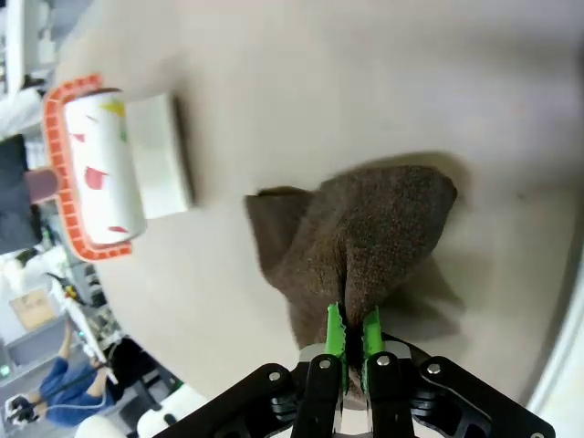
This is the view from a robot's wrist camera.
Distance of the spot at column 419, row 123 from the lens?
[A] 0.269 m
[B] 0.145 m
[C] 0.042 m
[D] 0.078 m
B
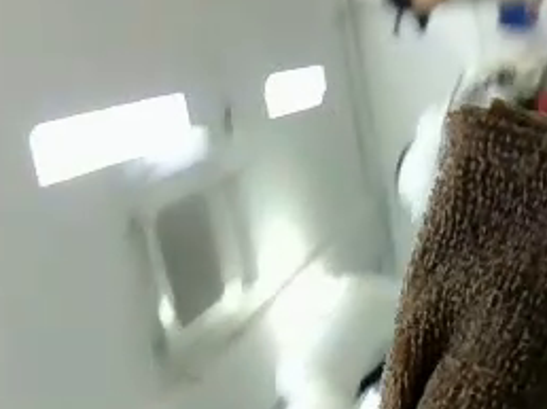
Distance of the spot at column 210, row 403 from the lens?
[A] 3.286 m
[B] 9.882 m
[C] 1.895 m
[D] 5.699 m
A
